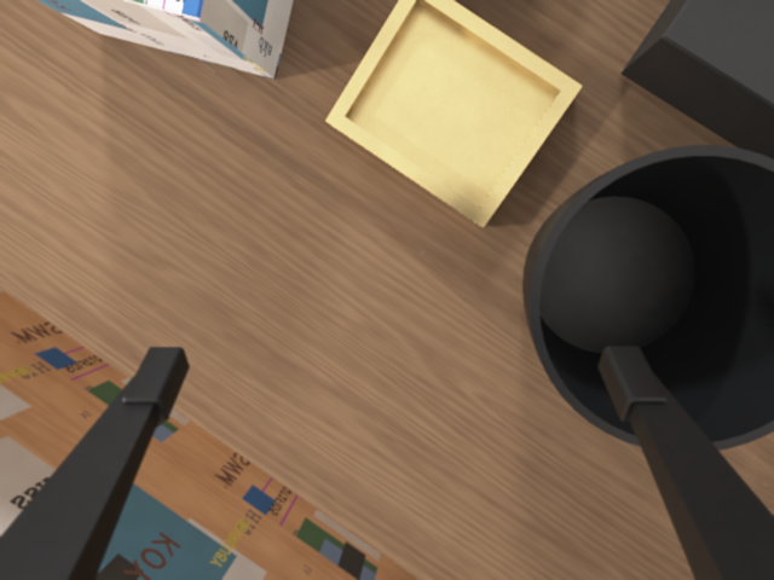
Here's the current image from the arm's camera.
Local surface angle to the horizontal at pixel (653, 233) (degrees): 0
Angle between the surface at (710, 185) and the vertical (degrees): 6
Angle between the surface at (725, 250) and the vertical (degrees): 8
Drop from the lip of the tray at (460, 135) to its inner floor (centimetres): 0.8
